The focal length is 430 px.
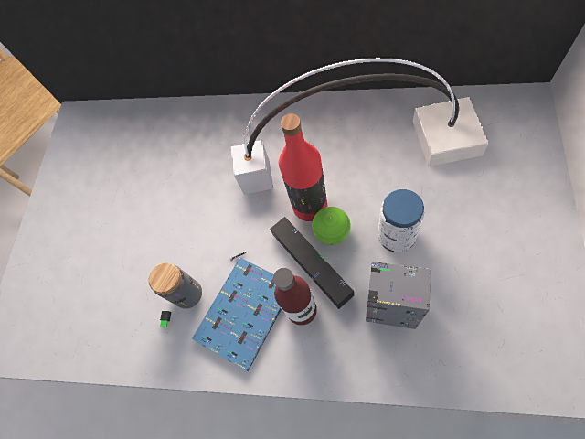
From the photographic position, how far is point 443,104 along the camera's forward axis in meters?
0.927

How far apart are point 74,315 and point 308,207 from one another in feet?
1.783

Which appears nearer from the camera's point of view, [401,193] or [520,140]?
[401,193]

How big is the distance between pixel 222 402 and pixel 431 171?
3.864ft

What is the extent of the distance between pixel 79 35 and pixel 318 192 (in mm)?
630

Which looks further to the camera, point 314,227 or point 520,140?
point 520,140

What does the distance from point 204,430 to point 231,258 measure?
98.3 cm

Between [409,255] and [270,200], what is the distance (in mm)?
319

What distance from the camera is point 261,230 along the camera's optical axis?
0.926 meters

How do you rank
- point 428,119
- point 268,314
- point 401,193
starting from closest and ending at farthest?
1. point 401,193
2. point 268,314
3. point 428,119

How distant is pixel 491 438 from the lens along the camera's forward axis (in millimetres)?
1440

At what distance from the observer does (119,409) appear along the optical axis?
5.394ft

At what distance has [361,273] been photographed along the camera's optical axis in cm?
85.8

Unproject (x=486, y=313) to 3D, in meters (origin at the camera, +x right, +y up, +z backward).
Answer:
(0.359, -0.173, -0.796)

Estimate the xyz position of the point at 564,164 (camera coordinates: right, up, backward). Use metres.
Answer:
(0.562, 0.114, -0.890)

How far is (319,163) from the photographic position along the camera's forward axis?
75.3 cm

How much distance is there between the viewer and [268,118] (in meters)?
0.823

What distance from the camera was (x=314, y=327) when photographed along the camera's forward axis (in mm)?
828

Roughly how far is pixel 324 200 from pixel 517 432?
1158 millimetres

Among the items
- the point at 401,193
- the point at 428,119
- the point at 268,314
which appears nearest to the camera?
the point at 401,193

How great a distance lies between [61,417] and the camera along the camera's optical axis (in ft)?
5.451

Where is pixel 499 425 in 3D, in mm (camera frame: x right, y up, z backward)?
(698, -695, -1451)

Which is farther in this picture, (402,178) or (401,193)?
(402,178)
